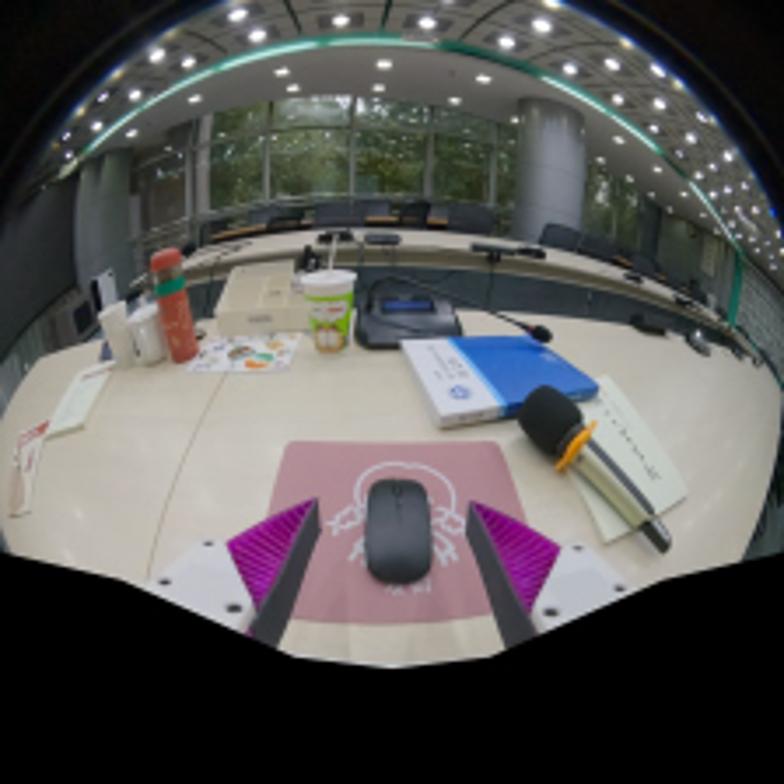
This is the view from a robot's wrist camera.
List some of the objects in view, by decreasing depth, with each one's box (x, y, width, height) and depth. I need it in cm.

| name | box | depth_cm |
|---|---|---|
| beige box | [214, 262, 98, 74] | 59.3 |
| colorful sticker sheet | [189, 332, 112, 42] | 52.1 |
| green and white cup | [301, 270, 56, 84] | 45.0 |
| white paper cup | [130, 304, 38, 60] | 43.3 |
| blue and white book | [399, 336, 199, 91] | 43.2 |
| red bottle | [150, 248, 50, 116] | 39.6 |
| white paper sheet | [570, 378, 116, 164] | 36.8 |
| black conference microphone | [518, 385, 154, 168] | 32.1 |
| pink mouse pad | [270, 441, 255, 182] | 31.9 |
| black computer mouse | [364, 480, 66, 104] | 23.3 |

